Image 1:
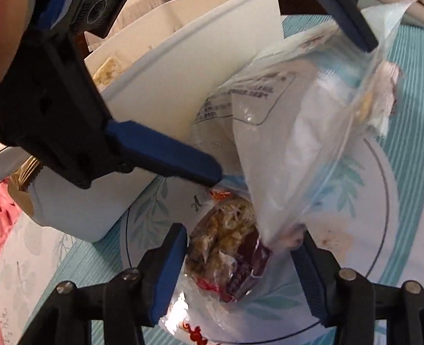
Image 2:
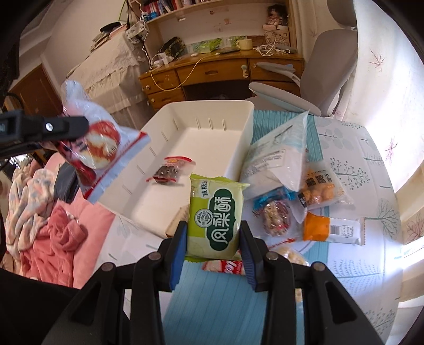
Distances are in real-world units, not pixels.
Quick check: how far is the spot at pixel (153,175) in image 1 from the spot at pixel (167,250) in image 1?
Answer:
about 104 mm
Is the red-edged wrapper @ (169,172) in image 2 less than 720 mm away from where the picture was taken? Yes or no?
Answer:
yes
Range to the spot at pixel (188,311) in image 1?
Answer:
about 122 mm
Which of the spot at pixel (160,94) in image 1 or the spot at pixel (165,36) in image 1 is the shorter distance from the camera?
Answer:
the spot at pixel (160,94) in image 1
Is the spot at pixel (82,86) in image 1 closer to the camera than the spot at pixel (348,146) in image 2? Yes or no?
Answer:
yes
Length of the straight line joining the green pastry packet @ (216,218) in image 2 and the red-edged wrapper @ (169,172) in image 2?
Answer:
about 243 mm
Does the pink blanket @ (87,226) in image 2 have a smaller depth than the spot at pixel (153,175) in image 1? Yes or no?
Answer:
no
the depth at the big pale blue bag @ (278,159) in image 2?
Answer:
about 182 mm
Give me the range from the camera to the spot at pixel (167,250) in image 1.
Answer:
about 95 mm
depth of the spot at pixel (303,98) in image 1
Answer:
about 68 mm
